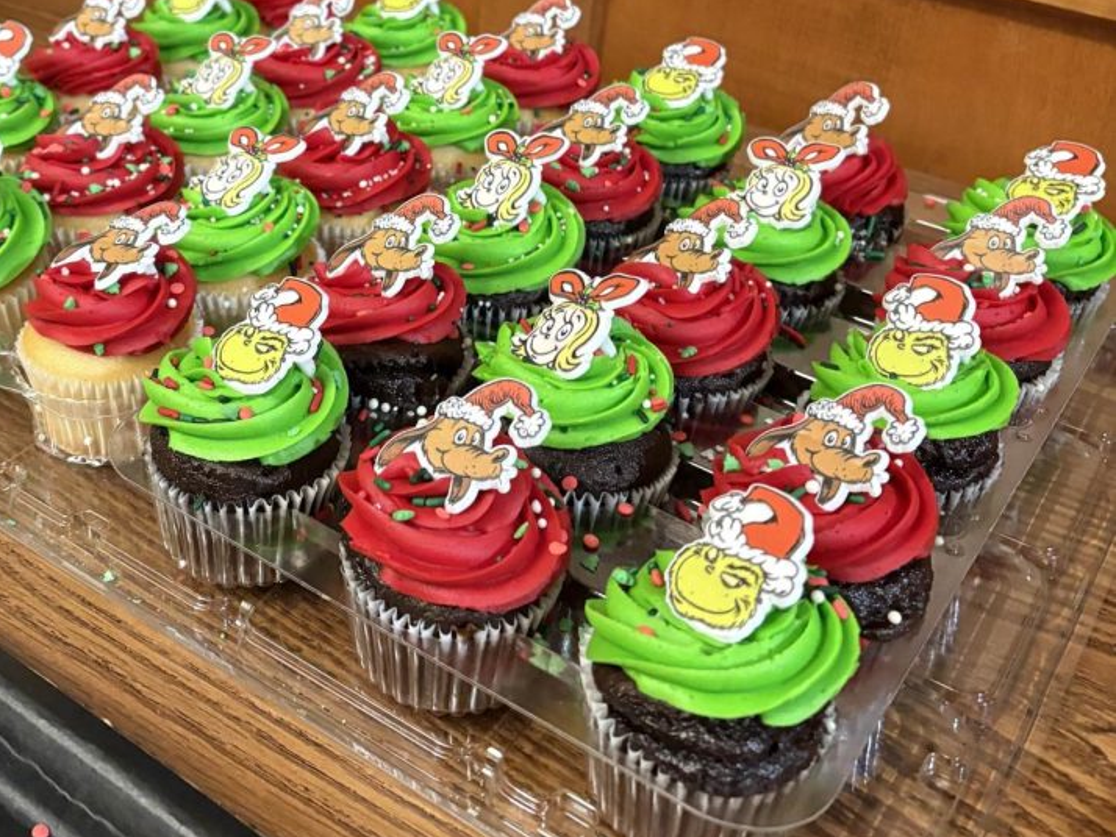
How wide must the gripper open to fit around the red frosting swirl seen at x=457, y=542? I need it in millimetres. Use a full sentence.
The true width of the red frosting swirl seen at x=457, y=542 is 63 millimetres.

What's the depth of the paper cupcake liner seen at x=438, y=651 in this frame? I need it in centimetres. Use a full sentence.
The paper cupcake liner seen at x=438, y=651 appears at a camera distance of 58.6 centimetres.

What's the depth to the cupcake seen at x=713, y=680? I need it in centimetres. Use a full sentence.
From where the picture was taken, the cupcake seen at x=713, y=680 is about 53.9 centimetres away.

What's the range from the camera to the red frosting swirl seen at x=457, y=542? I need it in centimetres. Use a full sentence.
The camera sees the red frosting swirl seen at x=457, y=542 at a depth of 57.8 centimetres.

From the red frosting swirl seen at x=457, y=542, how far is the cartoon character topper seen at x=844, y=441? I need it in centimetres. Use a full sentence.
Going straight from the red frosting swirl seen at x=457, y=542 to the cartoon character topper seen at x=844, y=441 covers 11.9 centimetres.

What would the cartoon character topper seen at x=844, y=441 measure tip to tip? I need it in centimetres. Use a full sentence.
The physical length of the cartoon character topper seen at x=844, y=441 comes to roughly 5.3 centimetres.

